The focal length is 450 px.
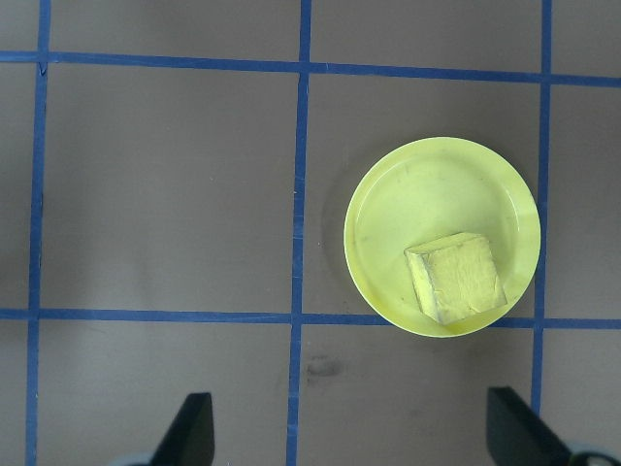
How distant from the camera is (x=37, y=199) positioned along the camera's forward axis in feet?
1.352

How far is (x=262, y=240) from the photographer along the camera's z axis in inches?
16.67

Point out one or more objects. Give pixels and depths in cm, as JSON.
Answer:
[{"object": "yellow block", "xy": [455, 276], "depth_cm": 37.1}, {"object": "yellow plate", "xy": [388, 213], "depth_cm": 42.6}]

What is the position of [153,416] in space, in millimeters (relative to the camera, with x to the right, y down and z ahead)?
(-151, 173, 421)

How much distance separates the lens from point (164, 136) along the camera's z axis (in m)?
0.417

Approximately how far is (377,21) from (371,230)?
0.650 feet

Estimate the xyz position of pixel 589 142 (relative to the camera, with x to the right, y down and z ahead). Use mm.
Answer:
(269, -88, 438)

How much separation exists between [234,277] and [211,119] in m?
0.149

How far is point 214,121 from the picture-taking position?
0.419m

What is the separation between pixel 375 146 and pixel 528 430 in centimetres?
33.8

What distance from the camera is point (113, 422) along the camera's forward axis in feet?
1.375

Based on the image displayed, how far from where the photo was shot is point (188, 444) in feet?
0.386

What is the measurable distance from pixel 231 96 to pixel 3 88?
208 millimetres

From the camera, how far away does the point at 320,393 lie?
42.8cm

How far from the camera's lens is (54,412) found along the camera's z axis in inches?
16.39
